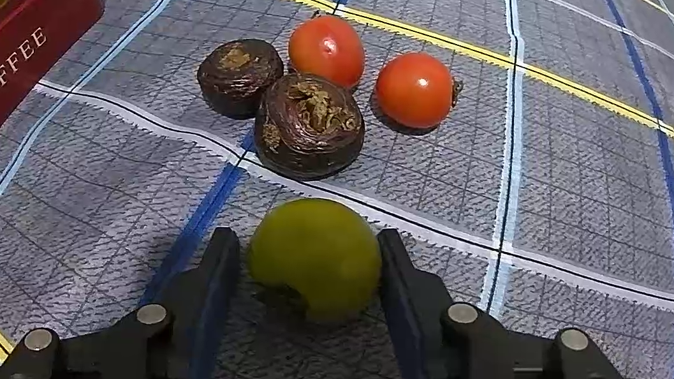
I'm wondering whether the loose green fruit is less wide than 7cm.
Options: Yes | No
Yes
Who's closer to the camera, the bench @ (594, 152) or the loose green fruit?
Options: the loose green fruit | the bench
the loose green fruit
